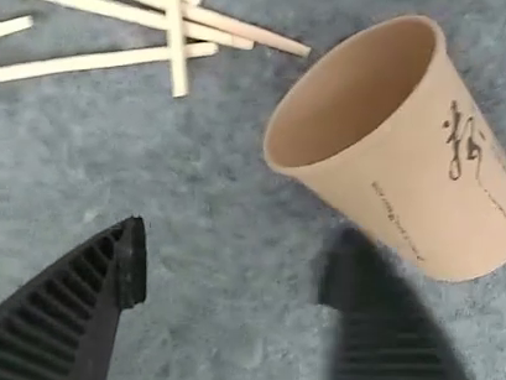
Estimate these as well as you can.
would the brown paper cup at (381, 129) be more than 9 centimetres across no
Depth reading at the brown paper cup at (381, 129)? No need to be exact. Answer in a sentence. As far as I can tell, the brown paper cup at (381, 129) is 17 centimetres from the camera.
Figure out the length of the brown paper cup at (381, 129). No need to be exact. Answer in a sentence. Lengthwise, the brown paper cup at (381, 129) comes in at around 10 centimetres.
